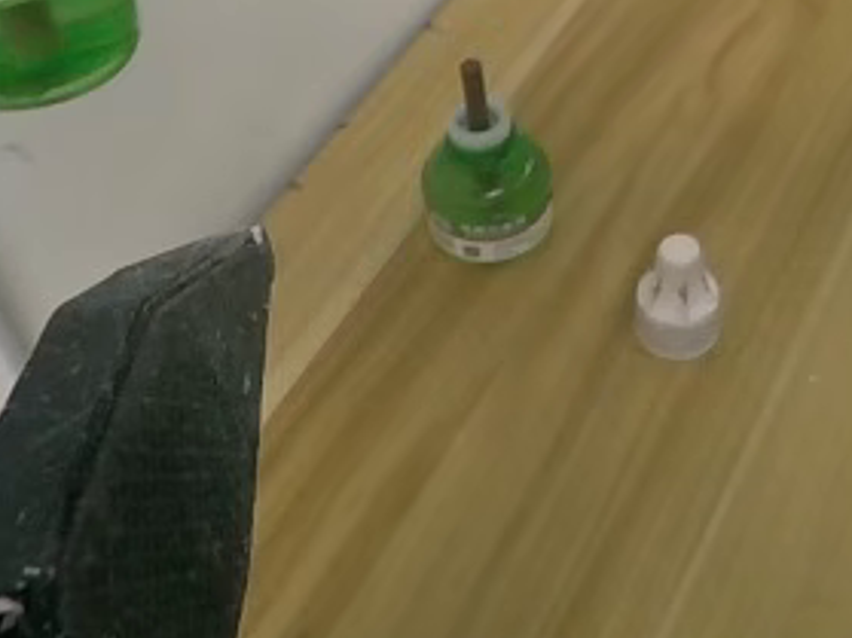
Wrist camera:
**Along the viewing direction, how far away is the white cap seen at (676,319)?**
About 369mm

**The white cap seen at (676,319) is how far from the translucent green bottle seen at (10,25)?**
About 232mm

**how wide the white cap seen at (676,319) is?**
About 24mm

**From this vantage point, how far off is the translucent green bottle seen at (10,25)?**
About 193mm

